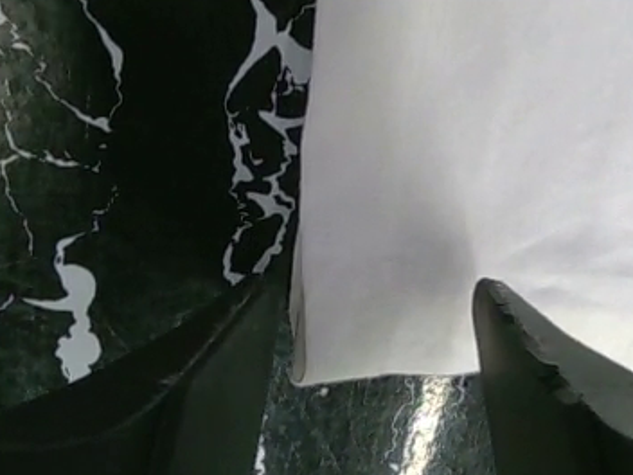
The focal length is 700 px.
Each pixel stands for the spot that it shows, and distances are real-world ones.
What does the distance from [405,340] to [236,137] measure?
0.066m

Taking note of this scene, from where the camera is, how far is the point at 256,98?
0.134 meters

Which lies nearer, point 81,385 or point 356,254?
point 81,385

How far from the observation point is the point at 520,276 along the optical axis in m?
0.168

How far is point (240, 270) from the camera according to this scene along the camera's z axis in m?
0.151

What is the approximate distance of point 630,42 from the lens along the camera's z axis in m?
0.145

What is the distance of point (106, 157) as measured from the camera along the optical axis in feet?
0.438

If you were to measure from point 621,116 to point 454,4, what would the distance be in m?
0.050

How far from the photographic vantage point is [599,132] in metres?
0.154

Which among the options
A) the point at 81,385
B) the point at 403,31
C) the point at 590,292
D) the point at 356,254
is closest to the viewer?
the point at 81,385

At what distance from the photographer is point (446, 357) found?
0.175m

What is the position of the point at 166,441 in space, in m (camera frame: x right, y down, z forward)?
(-0.016, 0.022, 0.079)

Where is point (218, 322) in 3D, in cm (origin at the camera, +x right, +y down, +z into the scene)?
(-1.5, 1.4, 11.5)

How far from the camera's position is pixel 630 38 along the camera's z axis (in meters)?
0.144

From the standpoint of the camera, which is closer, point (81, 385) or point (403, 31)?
point (81, 385)

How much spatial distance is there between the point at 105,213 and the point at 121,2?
0.131 feet

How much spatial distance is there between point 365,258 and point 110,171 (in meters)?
0.056

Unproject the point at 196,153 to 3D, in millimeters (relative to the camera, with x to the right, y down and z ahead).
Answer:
(-23, -16, 137)

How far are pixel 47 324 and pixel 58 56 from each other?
55 mm

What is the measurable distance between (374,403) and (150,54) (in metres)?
0.101

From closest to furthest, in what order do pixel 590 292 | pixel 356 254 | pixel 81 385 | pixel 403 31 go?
1. pixel 81 385
2. pixel 403 31
3. pixel 356 254
4. pixel 590 292

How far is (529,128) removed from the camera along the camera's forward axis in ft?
0.491

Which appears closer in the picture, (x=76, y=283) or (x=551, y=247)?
(x=76, y=283)
